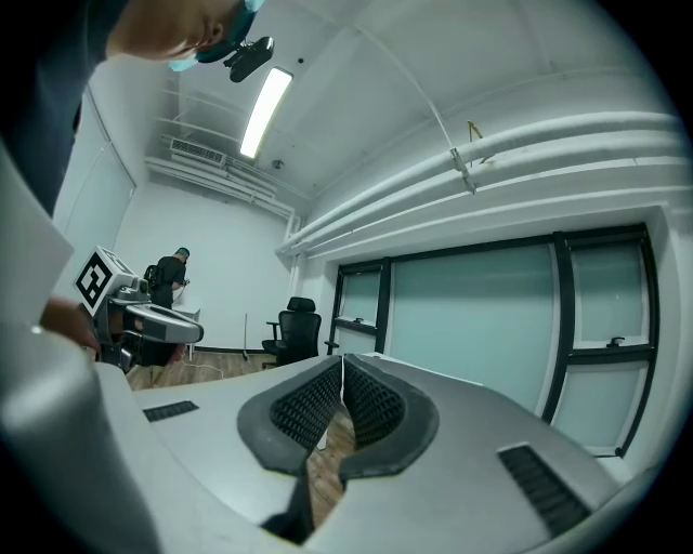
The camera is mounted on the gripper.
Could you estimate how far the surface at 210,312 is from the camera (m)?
I'd estimate 2.220 meters.
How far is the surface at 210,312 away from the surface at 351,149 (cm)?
337.7 centimeters or so.
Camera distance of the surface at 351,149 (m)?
2.059 meters, roughly.
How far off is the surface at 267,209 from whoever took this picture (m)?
2.694 meters.
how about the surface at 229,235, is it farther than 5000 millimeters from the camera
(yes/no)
no
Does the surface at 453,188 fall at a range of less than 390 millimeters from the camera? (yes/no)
no
